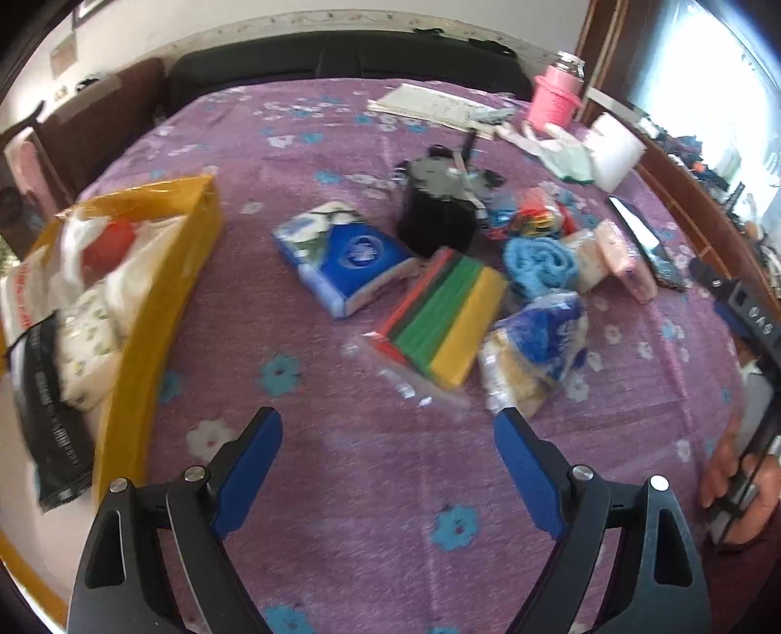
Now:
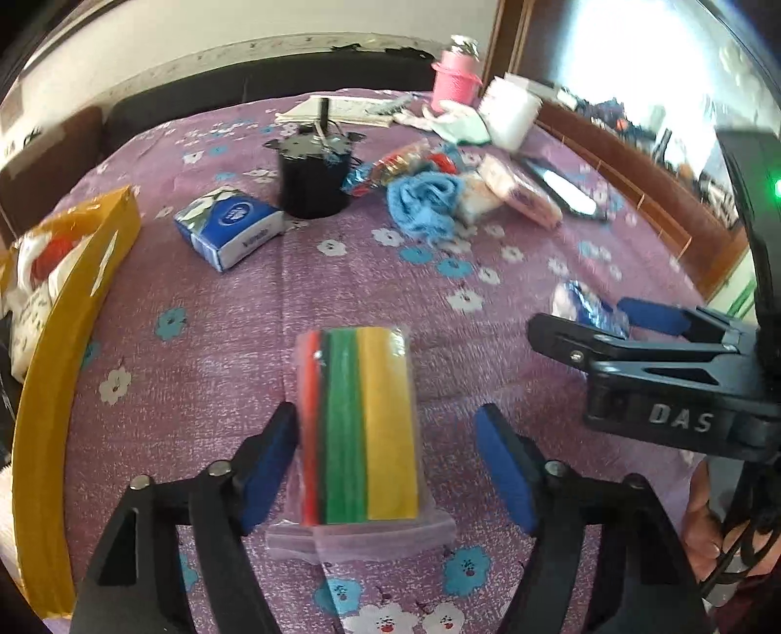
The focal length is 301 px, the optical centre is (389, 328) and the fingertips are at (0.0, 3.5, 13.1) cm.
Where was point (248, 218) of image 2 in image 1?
[378, 262]
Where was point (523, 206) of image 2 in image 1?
[630, 283]
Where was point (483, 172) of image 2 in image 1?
[600, 236]
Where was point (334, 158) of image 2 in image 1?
[480, 206]
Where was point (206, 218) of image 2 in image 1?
[323, 248]
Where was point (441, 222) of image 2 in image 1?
[570, 304]
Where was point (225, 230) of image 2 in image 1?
[353, 275]
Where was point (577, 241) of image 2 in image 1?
[661, 318]
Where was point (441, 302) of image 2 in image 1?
[558, 390]
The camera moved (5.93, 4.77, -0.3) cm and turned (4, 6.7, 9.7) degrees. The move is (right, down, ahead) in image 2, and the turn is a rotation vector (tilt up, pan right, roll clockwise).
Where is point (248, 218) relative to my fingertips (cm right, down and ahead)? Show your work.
Match in image 1: (378, 262)
Lens distortion: too large to triangulate
Depth by eye ≈ 16.6 cm
Right of the camera ≈ -8.9 cm
Down from the camera ≈ -7.0 cm
Offset = (right, down, depth) − fingertips = (-8.9, -7.0, 16.6) − (0.0, 3.5, 13.1) = (-8.9, -10.5, 3.5) cm
Between the fingers? no
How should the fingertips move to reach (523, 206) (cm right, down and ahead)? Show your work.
Match in image 1: (630, 283)
Lens distortion: large, but it has little effect on this depth
Without the rotation = (630, 283) rotated by (-4, -6.7, -9.7) degrees = (567, 273)
Disparity in y = 273 − 206 = 67 px
Pixels from centre = 273 − 328 = -55 px
Depth = (focal length × move down − pixels from centre × move ahead) ÷ disparity = (301 × 4.77 − (-55) × (-0.3)) ÷ 67 = (1435.77 − 16.5) ÷ 67 = 1419.27 ÷ 67 = 21.2 cm
Right of the camera ≈ 10.9 cm
Down from the camera ≈ -9.9 cm
Offset = (right, down, depth) − fingertips = (10.9, -9.9, 21.2) − (0.0, 3.5, 13.1) = (10.9, -13.4, 8.1) cm
Between the fingers? no
